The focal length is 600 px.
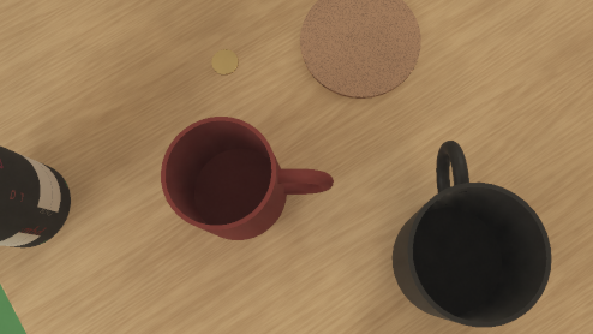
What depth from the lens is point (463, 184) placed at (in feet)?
1.182

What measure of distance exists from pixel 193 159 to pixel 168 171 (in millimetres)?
47

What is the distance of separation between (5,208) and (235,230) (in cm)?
14.5

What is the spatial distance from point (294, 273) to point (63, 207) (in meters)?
0.182

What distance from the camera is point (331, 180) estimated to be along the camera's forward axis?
41.4 centimetres

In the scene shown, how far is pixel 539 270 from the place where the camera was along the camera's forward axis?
0.358 meters

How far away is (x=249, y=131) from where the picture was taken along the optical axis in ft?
1.327

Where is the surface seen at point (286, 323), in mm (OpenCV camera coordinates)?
(-7, 116, 451)

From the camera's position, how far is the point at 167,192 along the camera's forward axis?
38.9 cm

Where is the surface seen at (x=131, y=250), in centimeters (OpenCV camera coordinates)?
(-12.6, 6.4, 47.0)

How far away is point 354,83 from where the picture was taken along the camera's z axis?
48.0 centimetres

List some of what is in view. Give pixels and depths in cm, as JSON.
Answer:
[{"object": "mug", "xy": [472, 250], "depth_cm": 44.8}, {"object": "coaster", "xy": [360, 41], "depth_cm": 48.7}]

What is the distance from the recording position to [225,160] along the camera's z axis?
475 mm

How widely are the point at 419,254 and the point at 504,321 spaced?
11.3 cm

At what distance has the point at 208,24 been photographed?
0.503 m
